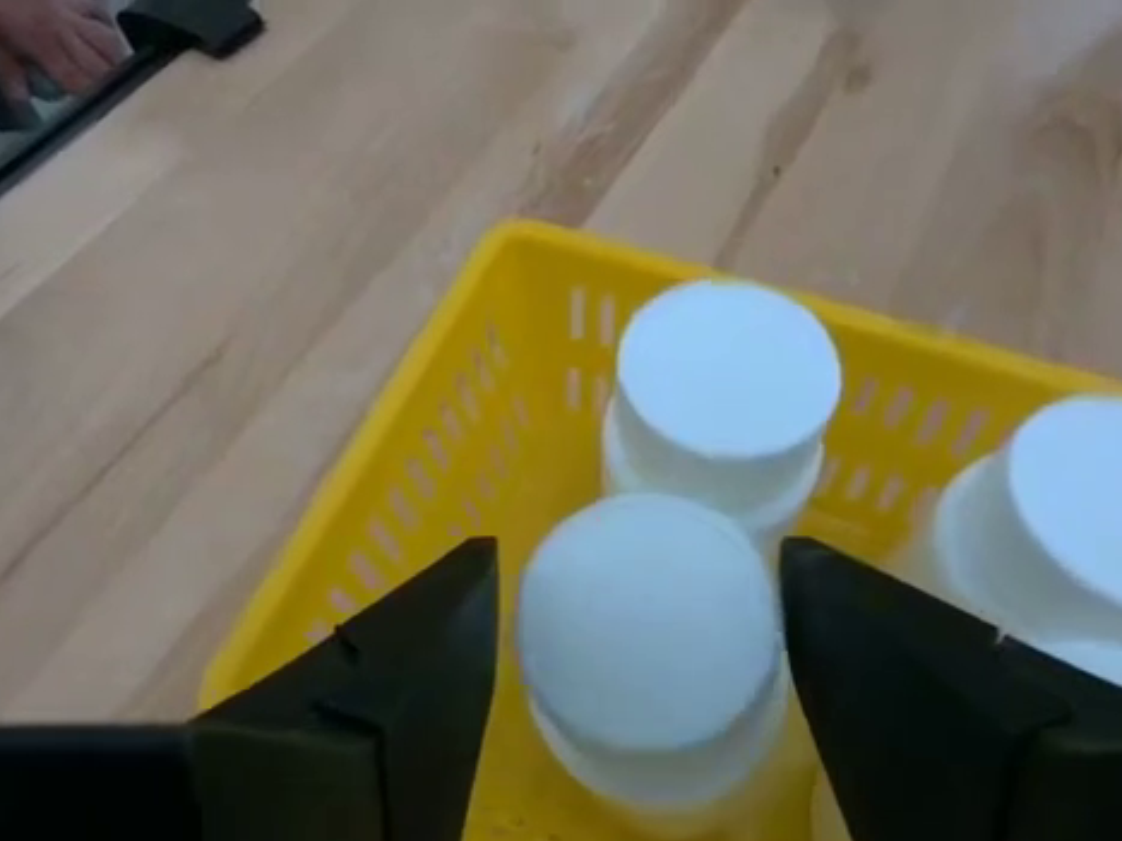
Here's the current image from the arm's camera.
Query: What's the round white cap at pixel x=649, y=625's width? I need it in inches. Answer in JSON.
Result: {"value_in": 1.3}
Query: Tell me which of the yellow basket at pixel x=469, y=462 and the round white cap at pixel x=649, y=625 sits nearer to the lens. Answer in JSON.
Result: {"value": "round white cap"}
